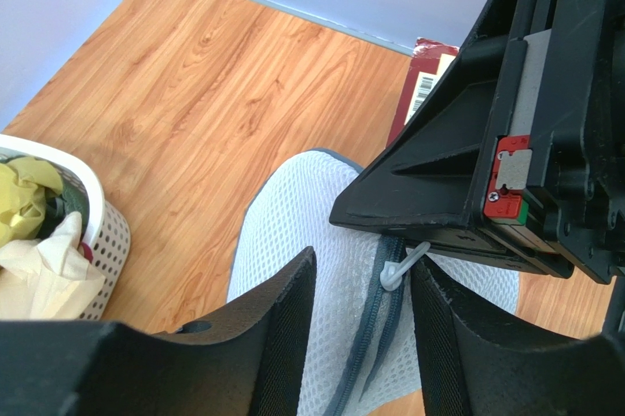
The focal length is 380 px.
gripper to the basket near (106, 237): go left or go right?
left
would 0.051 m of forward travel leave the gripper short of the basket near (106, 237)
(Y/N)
Y
